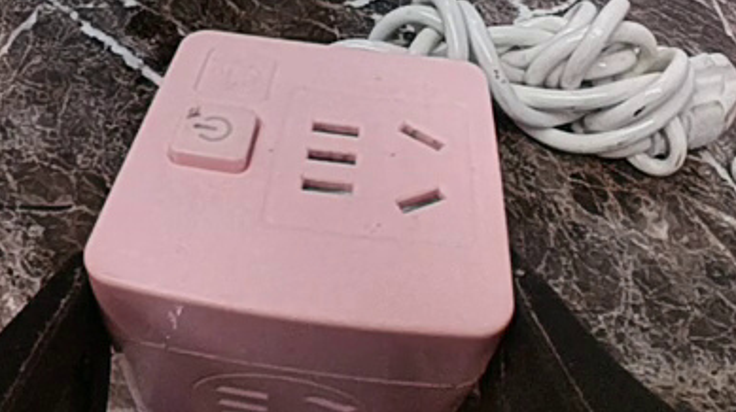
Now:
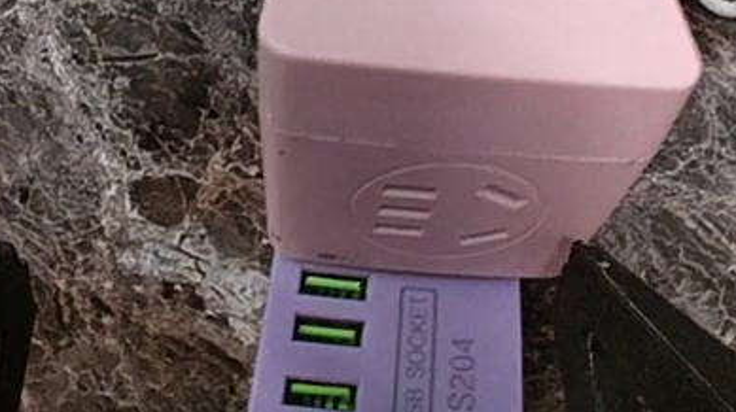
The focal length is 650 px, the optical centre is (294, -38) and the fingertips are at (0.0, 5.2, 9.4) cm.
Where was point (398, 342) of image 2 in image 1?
out of view
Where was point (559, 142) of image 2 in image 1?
[370, 369]
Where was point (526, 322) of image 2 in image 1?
out of view
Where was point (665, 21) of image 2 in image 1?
[488, 260]
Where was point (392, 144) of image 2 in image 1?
[213, 356]
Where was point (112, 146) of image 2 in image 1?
[20, 292]
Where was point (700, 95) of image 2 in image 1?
[617, 260]
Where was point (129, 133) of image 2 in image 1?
[37, 281]
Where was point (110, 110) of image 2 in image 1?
[22, 257]
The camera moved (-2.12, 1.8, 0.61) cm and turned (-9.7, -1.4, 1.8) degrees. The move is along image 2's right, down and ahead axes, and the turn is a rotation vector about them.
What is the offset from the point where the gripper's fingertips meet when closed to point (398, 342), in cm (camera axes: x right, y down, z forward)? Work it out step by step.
Same point in image 1: out of view, so can't triangulate
Depth ≈ 10.1 cm
Right of the camera ≈ 1.8 cm
Down from the camera ≈ 6.8 cm
From the fingertips = (right, down, depth) − fingertips = (1.8, 6.8, 10.1) − (0.0, 5.2, 9.4) = (1.8, 1.6, 0.7) cm
Is that point where the fingertips would close? maybe
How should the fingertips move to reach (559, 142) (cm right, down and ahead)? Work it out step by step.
Same point in image 1: (370, 369)
Lens distortion: large, but it has little effect on this depth
With the camera's turn undone = (370, 369) rotated by (9.7, 1.4, -1.8) degrees = (389, 228)
Shift in x = 389 − 559 = -170 px
Pixels from centre = 389 − 294 = 95 px
Depth = (focal length × move right − pixels from centre × move ahead) / shift = (650 × (-2.12) − 95 × 0.61) / (-170) = (-1378 − 57.95) / (-170) = -1435.95 / (-170) = 8.4 cm
Right of the camera ≈ 3.8 cm
Down from the camera ≈ 2.6 cm
From the fingertips = (right, down, depth) − fingertips = (3.8, 2.6, 8.4) − (0.0, 5.2, 9.4) = (3.8, -2.6, -1.0) cm
Is that point where the fingertips would close? no
